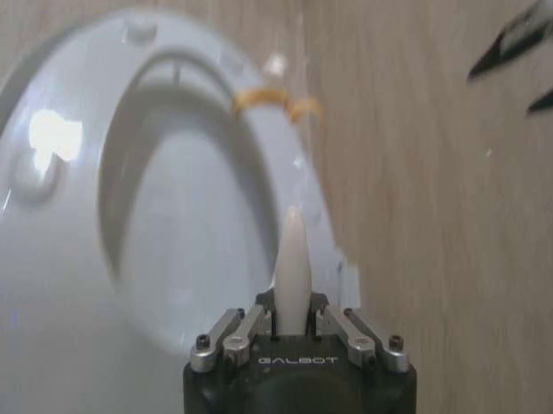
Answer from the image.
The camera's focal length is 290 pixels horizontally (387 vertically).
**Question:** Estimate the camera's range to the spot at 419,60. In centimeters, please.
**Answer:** 66.7 centimeters

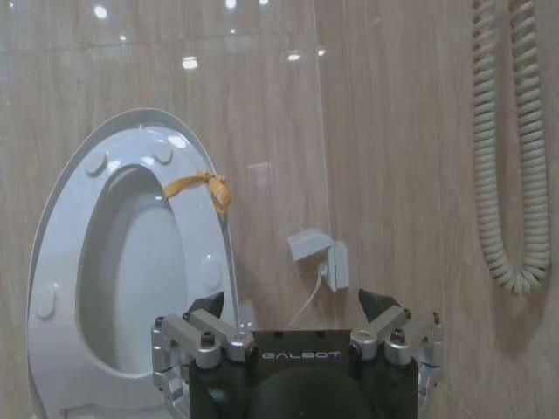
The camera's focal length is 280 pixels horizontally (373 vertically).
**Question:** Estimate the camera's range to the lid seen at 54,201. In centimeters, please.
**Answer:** 55.4 centimeters

